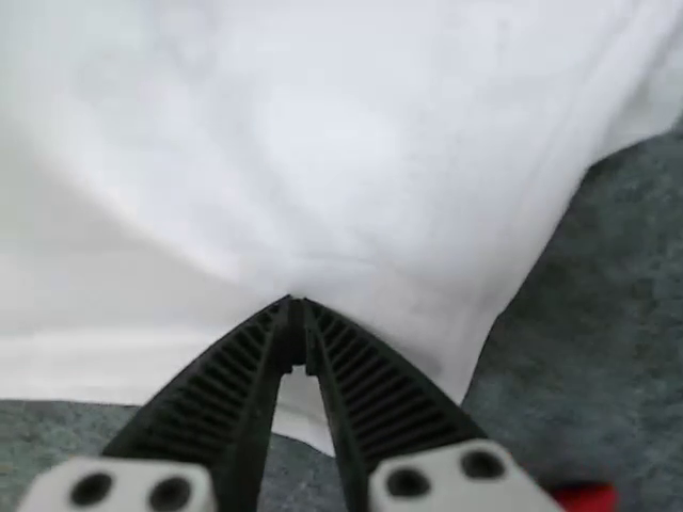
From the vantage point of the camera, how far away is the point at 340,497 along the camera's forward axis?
0.16m

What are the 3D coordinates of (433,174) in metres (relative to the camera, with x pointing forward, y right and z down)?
(0.108, 0.022, -0.016)

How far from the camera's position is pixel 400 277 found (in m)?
0.12

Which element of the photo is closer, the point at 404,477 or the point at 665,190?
the point at 404,477

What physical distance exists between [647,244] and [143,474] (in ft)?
0.35

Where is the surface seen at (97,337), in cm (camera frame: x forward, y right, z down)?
(13.5, -6.6, 2.5)

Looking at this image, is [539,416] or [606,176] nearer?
[606,176]

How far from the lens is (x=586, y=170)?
0.10 m

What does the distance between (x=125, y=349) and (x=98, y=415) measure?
3.1cm

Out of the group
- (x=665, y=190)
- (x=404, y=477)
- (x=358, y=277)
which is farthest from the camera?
(x=358, y=277)

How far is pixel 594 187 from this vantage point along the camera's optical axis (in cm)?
9.9

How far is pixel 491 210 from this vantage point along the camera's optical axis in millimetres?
108

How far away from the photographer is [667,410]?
5.05 inches

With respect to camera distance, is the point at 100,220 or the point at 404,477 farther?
the point at 100,220

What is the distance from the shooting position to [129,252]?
0.417 ft

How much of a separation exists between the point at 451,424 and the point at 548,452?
2.87 inches

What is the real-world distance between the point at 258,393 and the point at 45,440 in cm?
10.9

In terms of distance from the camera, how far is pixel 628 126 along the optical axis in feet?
0.30

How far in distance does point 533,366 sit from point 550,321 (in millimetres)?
15

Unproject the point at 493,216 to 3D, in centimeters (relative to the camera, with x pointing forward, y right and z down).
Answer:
(10.8, 3.5, -0.7)

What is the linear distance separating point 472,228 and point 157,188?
0.08 metres

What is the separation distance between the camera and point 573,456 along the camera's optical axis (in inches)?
5.55

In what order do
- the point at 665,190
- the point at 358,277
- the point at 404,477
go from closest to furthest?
the point at 404,477 < the point at 665,190 < the point at 358,277
